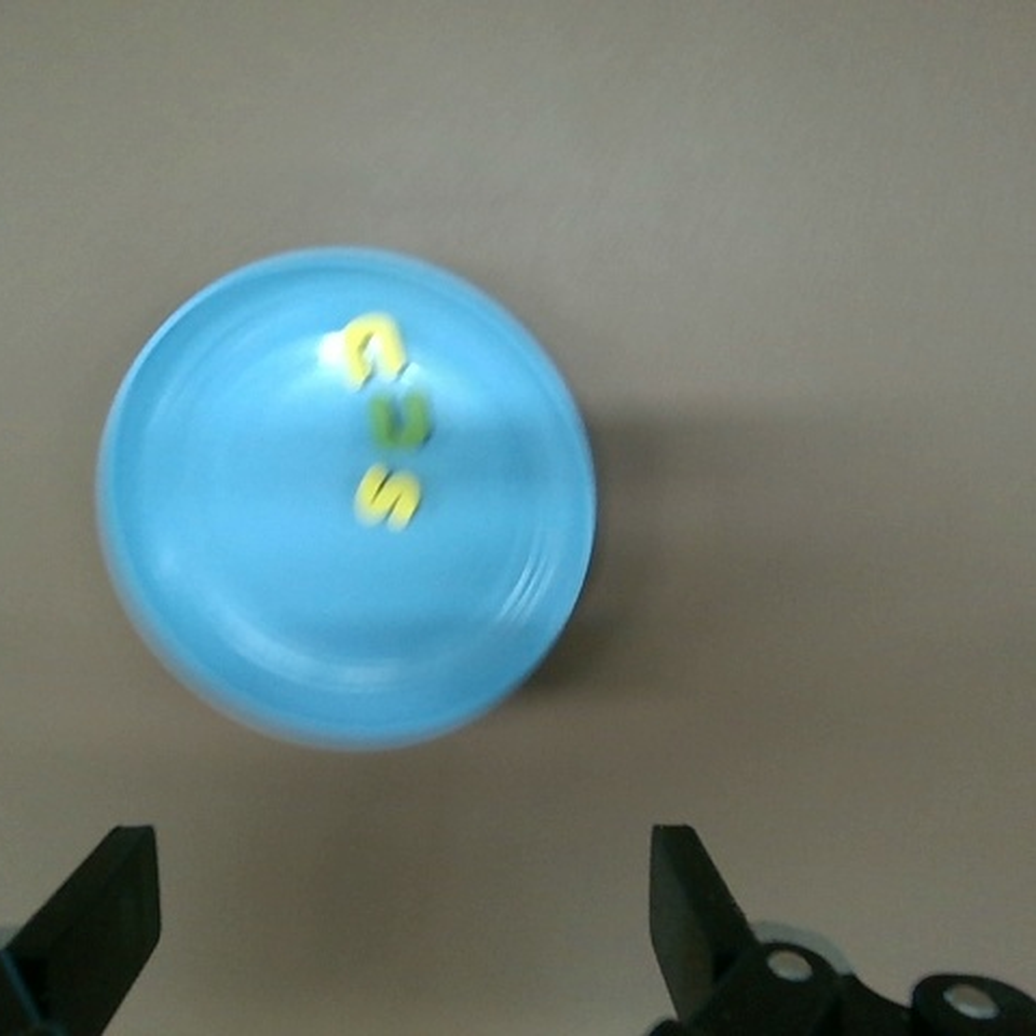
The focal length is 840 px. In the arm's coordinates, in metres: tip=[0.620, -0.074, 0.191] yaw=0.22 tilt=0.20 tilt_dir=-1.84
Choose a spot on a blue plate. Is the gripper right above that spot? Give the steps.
Blue plate: pixel (238, 583)
Going straight down, the gripper lands at: (478, 555)
Error right in the picture ≈ -0.102 m
Error up in the picture ≈ -0.013 m
Picture right, in the arm's axes = (cos(yaw), sin(yaw)) = (cos(0.22), sin(0.22)) = (0.976, 0.218)
Picture up, in the arm's axes = (-sin(yaw), cos(yaw)) = (-0.218, 0.976)
Move = error right × picture right + error up × picture up = -0.102 × (0.976, 0.218) + (-0.013) × (-0.218, 0.976) = (-0.097, -0.035) m
Target = tip + move = (0.620, -0.074) + (-0.097, -0.035) = (0.523, -0.109) m
Distance to move = √((-0.097)² + (-0.035)²) = 0.103 m
Lined up (within 0.02 m)? 0.103 ≥ 0.02, so no
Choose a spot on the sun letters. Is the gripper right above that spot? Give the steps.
Sun letters: pixel (385, 424)
Going straight down, the gripper lands at: (478, 555)
Error right in the picture ≈ -0.037 m
Error up in the picture ≈ 0.055 m
Picture right, in the arm's axes = (cos(yaw), sin(yaw)) = (cos(0.22), sin(0.22)) = (0.976, 0.218)
Picture up, in the arm's axes = (-sin(yaw), cos(yaw)) = (-0.218, 0.976)
Move = error right × picture right + error up × picture up = -0.037 × (0.976, 0.218) + 0.055 × (-0.218, 0.976) = (-0.048, 0.046) m
Target = tip + move = (0.620, -0.074) + (-0.048, 0.046) = (0.572, -0.028) m
Distance to move = √((-0.048)² + 0.046²) = 0.066 m
Lined up (within 0.02 m)? 0.066 ≥ 0.02, so no
